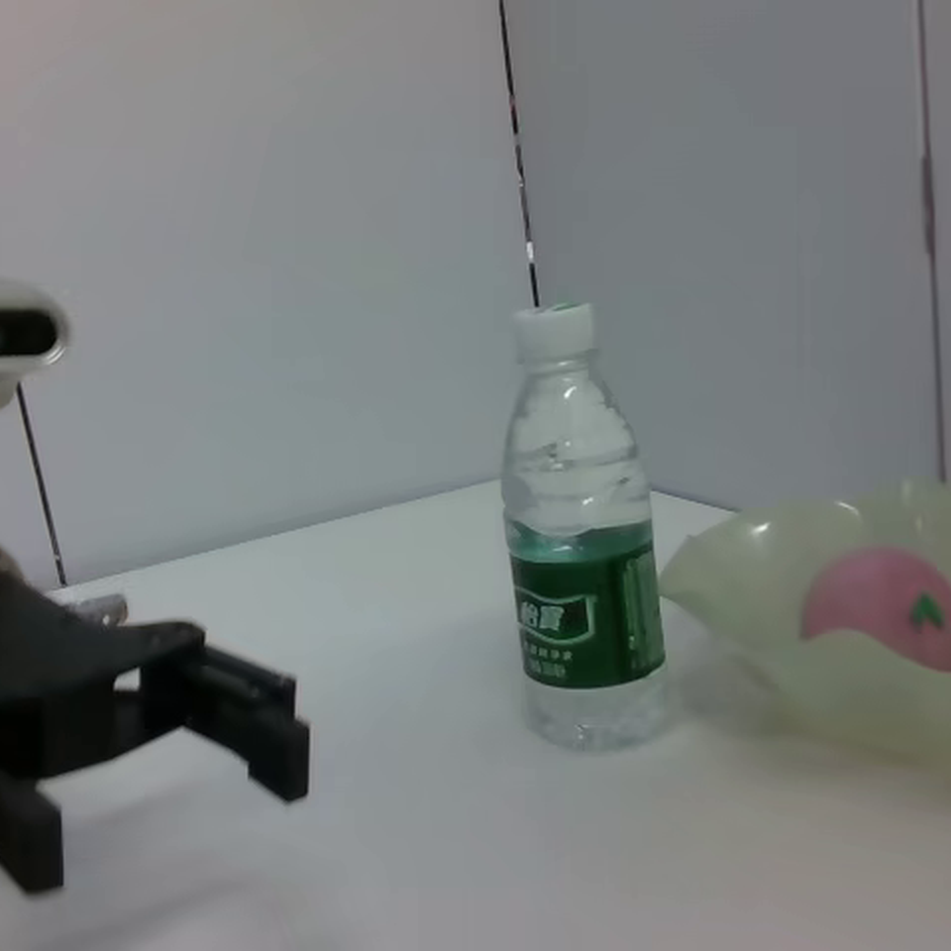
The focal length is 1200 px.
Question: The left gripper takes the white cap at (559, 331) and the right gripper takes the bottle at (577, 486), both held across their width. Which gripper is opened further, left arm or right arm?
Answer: right arm

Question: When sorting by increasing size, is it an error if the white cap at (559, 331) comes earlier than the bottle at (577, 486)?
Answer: no

